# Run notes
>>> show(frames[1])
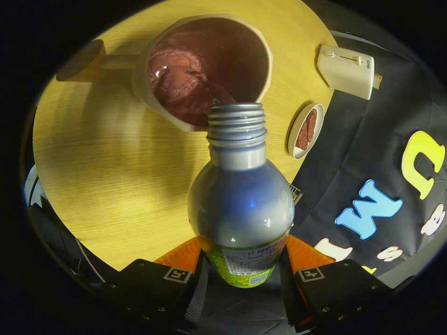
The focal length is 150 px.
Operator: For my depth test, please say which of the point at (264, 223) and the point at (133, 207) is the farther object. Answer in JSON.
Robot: {"answer": "point at (133, 207)"}
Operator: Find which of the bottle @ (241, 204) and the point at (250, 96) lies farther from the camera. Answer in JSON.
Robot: {"answer": "point at (250, 96)"}
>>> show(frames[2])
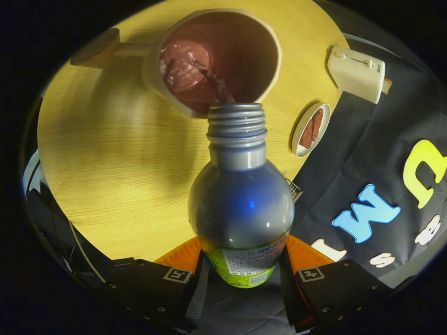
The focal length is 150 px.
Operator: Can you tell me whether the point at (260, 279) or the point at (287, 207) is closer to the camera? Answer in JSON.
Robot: {"answer": "point at (287, 207)"}
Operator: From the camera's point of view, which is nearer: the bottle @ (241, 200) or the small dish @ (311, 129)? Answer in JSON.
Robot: {"answer": "bottle"}
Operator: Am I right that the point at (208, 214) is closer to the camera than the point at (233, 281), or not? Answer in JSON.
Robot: {"answer": true}
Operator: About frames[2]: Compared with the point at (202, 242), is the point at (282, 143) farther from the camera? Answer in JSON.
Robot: {"answer": true}
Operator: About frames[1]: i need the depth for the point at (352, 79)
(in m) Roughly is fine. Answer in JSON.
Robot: {"answer_m": 0.23}
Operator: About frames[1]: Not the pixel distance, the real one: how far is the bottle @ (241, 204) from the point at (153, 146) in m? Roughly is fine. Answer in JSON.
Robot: {"answer_m": 0.18}
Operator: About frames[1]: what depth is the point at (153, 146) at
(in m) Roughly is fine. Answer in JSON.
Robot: {"answer_m": 0.20}
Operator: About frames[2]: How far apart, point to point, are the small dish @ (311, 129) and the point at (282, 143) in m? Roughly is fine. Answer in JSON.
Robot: {"answer_m": 0.12}
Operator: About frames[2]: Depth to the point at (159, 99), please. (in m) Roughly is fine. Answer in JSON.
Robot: {"answer_m": 0.17}
